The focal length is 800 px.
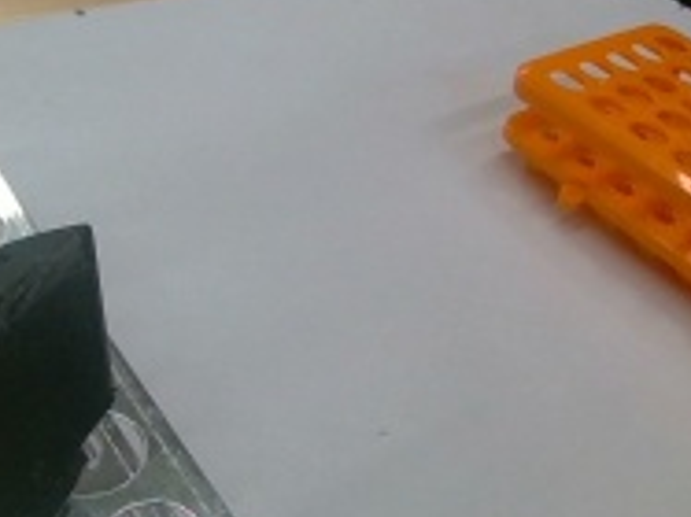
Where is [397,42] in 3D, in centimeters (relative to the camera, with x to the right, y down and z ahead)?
(3.0, -12.3, 45.3)

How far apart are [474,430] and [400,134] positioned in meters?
0.168

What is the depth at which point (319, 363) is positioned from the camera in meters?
0.275

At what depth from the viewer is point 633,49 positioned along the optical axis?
0.384 meters

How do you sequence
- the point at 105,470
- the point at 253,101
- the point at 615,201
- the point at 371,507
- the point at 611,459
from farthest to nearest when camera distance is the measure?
1. the point at 253,101
2. the point at 615,201
3. the point at 611,459
4. the point at 371,507
5. the point at 105,470

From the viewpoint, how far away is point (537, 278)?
323 mm

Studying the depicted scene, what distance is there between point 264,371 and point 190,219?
79mm

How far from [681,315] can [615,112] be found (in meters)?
0.094

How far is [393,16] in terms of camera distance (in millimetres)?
475

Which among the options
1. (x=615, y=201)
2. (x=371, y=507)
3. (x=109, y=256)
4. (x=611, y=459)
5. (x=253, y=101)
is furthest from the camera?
(x=253, y=101)

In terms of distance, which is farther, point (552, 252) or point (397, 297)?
point (552, 252)

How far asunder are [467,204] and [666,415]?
124mm

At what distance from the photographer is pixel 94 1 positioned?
47.4cm

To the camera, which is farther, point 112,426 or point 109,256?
point 109,256

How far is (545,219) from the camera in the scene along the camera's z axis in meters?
0.352

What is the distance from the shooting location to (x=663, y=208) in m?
0.333

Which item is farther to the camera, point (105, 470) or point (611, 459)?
point (611, 459)

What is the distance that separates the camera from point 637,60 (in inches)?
14.83

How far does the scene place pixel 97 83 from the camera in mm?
377

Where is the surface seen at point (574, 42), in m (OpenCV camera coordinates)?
(0.144, -0.135, 0.489)

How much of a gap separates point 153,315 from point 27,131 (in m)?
0.117

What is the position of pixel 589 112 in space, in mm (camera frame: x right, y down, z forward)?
(104, -62, 331)

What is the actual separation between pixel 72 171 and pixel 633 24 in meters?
0.383
